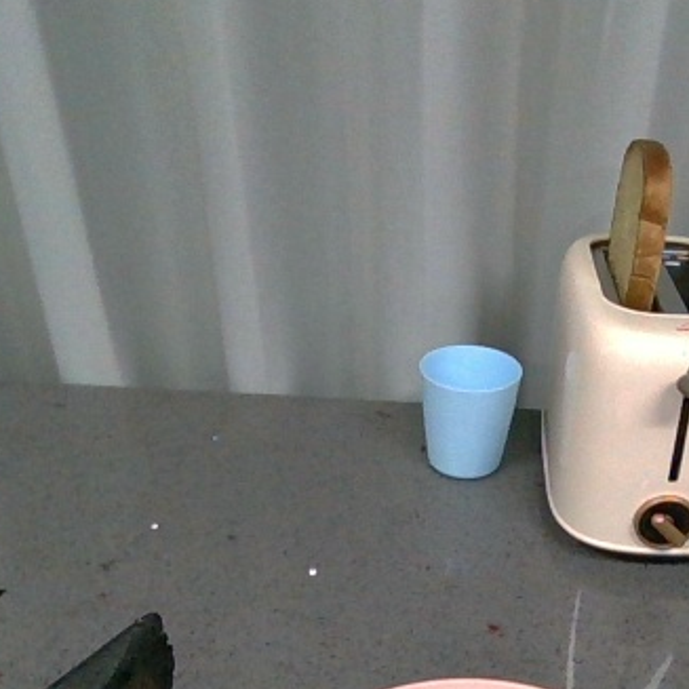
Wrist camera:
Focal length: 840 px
Suppose a grasp at the current spot misses the toaster. Seen from the camera, which side of the empty grasp is the toaster on, left or right?
1: right
2: left
1

If the image were mistakenly rotated a full 360 degrees, which side of centre would the toaster land on, left or right?
1: left
2: right
2

